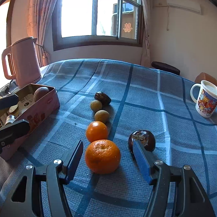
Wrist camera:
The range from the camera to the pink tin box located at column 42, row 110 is 18.7 centimetres.
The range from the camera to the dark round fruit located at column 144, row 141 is 13.4 centimetres.
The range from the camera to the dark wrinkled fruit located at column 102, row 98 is 22.1 centimetres.
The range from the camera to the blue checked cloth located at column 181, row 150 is 14.3 centimetres.
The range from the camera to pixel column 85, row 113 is 21.9 centimetres.
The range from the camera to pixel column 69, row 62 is 41.2 centimetres.
